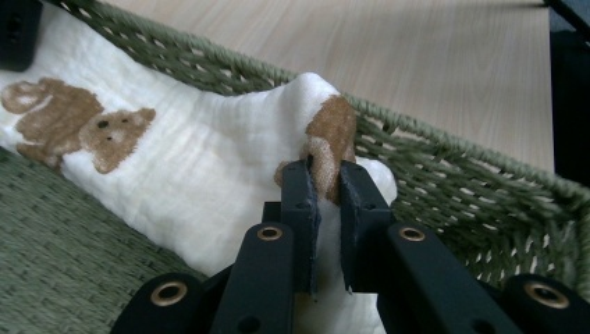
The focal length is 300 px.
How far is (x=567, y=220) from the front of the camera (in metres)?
0.141

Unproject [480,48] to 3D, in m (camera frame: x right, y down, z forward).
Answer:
(0.201, -0.129, 0.325)

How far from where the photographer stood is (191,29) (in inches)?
12.57

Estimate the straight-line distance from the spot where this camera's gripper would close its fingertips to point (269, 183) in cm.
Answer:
2.6

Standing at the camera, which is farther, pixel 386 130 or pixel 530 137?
pixel 530 137

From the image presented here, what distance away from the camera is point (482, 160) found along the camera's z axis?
0.445 ft

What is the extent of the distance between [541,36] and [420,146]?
32.1 cm

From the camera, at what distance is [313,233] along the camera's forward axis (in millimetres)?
83

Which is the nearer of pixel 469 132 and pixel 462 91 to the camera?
pixel 469 132

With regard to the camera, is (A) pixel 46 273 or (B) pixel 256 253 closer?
(B) pixel 256 253

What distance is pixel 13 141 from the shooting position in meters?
0.146

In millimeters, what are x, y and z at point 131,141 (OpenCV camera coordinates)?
(-80, -13, 147)

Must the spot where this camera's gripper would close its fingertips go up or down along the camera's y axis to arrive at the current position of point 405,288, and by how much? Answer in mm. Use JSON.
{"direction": "down", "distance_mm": 17}

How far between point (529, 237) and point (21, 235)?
0.329m

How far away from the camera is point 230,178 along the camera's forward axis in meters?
0.141

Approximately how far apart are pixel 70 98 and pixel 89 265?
0.122m

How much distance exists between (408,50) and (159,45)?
254mm

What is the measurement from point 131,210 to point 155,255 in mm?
100

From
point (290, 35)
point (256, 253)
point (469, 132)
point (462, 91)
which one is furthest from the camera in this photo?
point (290, 35)

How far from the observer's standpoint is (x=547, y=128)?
0.928 feet

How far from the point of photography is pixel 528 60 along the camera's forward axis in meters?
0.320

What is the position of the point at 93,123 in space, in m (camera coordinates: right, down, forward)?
(-0.100, -0.022, 0.149)

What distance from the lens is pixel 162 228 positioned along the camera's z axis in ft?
0.422

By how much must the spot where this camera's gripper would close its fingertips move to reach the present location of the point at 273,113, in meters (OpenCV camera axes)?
(-0.019, -0.031, 0.019)

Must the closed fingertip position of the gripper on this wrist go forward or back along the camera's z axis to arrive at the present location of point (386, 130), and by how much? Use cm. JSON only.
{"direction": "forward", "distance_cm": 2.7}

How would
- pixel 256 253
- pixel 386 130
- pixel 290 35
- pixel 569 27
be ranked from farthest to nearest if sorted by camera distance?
pixel 569 27, pixel 290 35, pixel 386 130, pixel 256 253

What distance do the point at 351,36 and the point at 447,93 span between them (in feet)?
0.380
